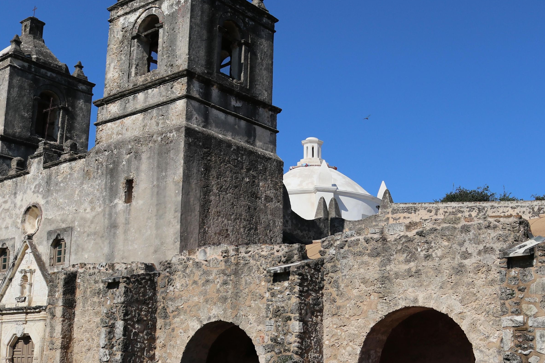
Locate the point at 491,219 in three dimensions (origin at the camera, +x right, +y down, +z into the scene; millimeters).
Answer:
(3454, 591, 10258)

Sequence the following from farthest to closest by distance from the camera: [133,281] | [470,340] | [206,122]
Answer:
[206,122], [133,281], [470,340]

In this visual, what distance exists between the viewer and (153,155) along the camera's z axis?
17.6 meters

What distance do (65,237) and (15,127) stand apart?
6.63 meters

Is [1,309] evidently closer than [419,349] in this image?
No

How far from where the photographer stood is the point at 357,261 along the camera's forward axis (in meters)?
11.2

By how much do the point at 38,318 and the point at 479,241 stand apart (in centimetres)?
1333

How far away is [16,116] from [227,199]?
1075 centimetres

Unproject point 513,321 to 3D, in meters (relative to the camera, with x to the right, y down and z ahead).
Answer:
(3.30, 1.92, 8.85)

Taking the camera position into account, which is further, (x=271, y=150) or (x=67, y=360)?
(x=271, y=150)

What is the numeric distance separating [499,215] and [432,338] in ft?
13.9

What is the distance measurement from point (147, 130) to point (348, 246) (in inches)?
337

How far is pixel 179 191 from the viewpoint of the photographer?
655 inches

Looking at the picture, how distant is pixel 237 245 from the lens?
1664cm

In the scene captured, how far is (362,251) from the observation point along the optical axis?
11.2m

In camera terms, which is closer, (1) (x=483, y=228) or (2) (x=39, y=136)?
(1) (x=483, y=228)

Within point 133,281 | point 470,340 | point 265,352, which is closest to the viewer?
point 470,340

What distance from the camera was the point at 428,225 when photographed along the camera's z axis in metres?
10.6

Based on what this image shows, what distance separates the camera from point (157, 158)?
57.2 feet

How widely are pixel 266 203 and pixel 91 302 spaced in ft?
18.4

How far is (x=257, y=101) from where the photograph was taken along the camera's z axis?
64.2 feet

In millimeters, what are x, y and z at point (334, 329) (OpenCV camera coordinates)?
(1054, 2526, 11268)

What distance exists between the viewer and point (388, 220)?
20.3 meters
